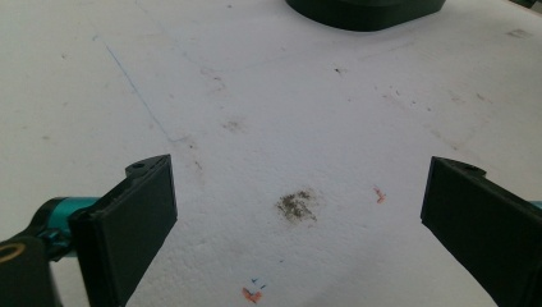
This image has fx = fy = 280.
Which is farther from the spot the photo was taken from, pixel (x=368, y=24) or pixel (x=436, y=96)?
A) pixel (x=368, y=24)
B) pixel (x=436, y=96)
A
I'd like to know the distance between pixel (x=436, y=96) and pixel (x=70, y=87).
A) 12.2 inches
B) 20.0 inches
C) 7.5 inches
A
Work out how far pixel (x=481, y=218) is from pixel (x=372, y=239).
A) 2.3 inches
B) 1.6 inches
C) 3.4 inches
C
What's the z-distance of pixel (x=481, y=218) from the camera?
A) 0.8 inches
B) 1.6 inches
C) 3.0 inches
C
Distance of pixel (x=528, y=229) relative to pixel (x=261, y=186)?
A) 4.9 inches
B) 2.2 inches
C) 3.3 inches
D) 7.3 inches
A
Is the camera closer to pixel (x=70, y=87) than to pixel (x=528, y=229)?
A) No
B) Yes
A
